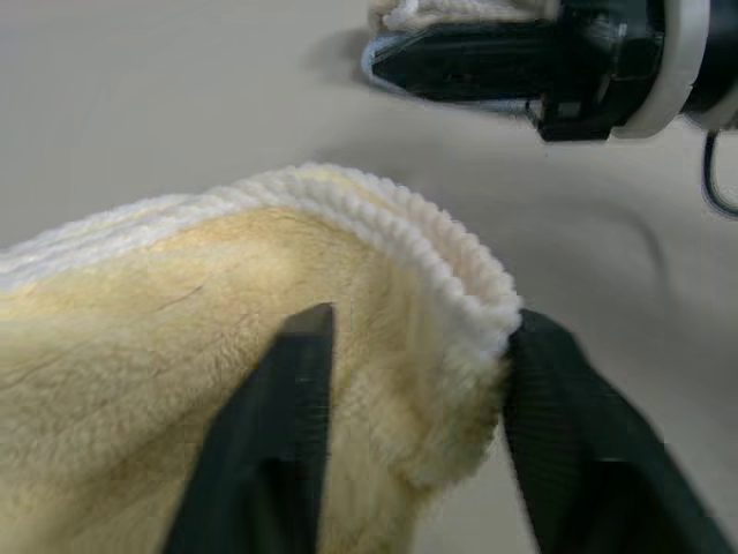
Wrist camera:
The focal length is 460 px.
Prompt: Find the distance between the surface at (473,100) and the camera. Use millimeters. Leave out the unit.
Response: 180

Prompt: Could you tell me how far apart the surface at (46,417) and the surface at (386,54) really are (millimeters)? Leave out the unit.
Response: 162

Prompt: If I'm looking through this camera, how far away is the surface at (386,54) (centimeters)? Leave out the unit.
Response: 17.7

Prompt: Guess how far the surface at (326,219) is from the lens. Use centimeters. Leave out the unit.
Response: 11.2

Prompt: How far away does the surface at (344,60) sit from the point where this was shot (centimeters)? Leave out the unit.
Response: 40.7

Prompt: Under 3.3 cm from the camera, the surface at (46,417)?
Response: no

